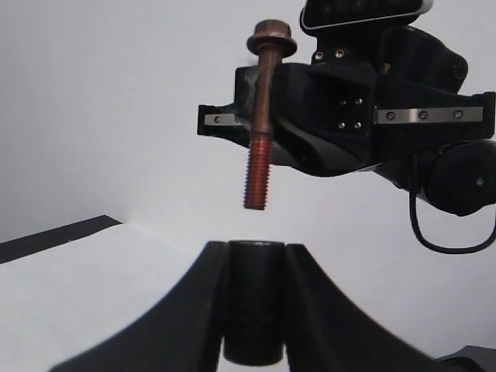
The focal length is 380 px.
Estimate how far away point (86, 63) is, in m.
0.86
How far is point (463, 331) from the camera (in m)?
0.65
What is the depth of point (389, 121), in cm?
19.4
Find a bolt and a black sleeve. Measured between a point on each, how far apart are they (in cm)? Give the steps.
Bolt: pixel (256, 178), depth ≈ 14.6 cm
Black sleeve: pixel (255, 311), depth ≈ 10.3 cm
Gap in the image plane ≈ 3.4 cm
Depth gap = 14.6 − 10.3 = 4.3 cm
Straight-line distance = √(gap in the image plane² + depth gap²) = √(3.4² + 4.3²) = 5.5 cm
